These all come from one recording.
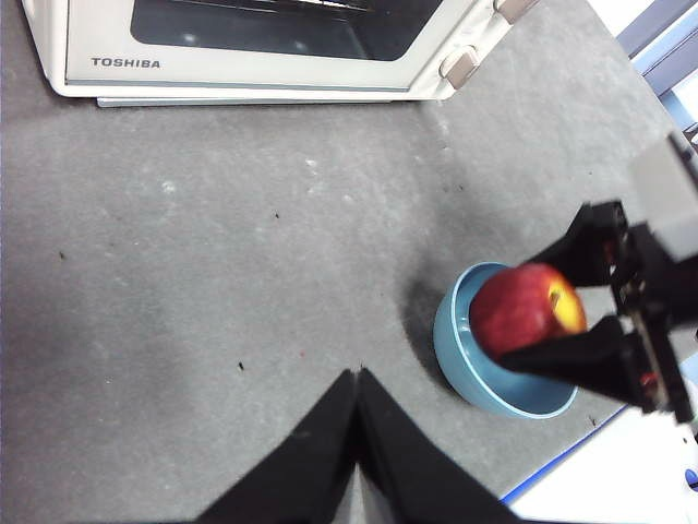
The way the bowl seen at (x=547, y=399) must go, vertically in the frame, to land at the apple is up.
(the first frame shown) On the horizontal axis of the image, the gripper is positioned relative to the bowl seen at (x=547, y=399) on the left.
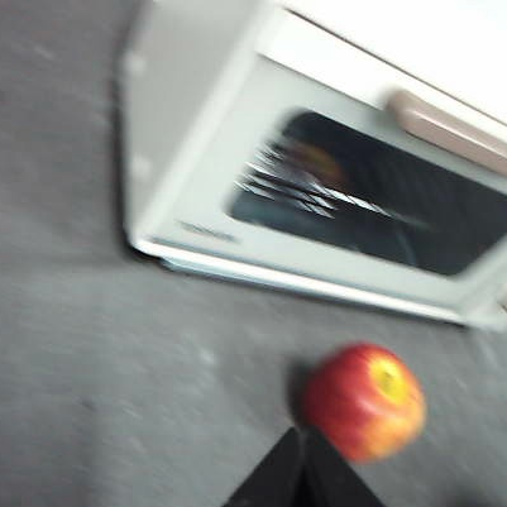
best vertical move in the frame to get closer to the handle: up
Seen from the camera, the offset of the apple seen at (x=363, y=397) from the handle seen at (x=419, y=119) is 0.9 in to the left, 6.0 in down and 2.3 in forward.
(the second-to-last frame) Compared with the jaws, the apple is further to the right in the image.
